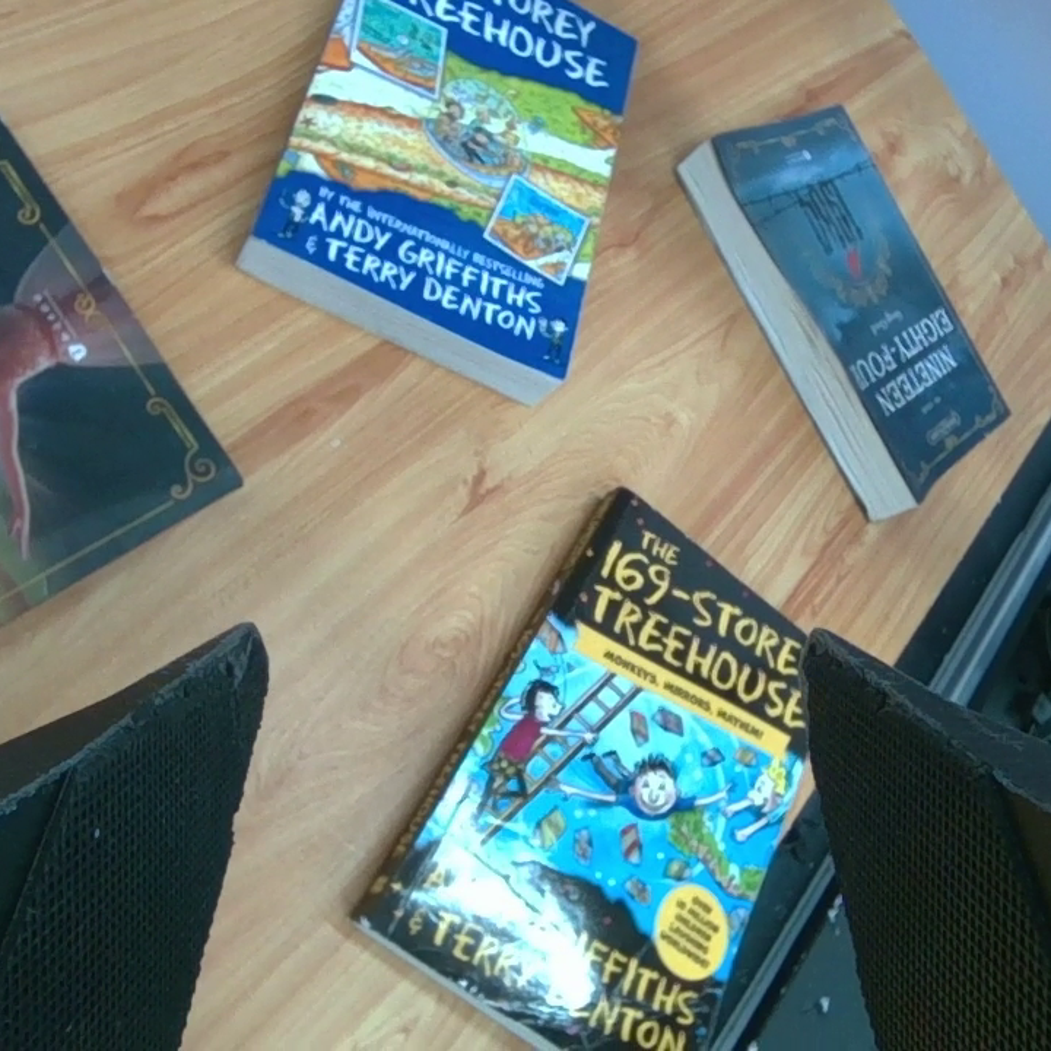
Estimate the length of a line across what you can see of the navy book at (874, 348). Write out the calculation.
True span: about 20.8 cm
Edges: (755, 128), (943, 474)
Span in pixels = sqrt((943 - 755)^2 + (474 - 128)^2) = 394 px
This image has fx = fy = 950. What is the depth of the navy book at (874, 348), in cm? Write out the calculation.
Depth = focal length * true span / span in pixels = 950 * 20.8 / 394 = 50.2 cm
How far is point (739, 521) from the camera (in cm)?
45.0
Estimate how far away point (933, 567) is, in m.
0.515
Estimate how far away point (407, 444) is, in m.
0.370
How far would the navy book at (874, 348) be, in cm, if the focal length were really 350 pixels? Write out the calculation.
Depth = focal length * true span / span in pixels = 350 * 20.8 / 394 = 18.5 cm
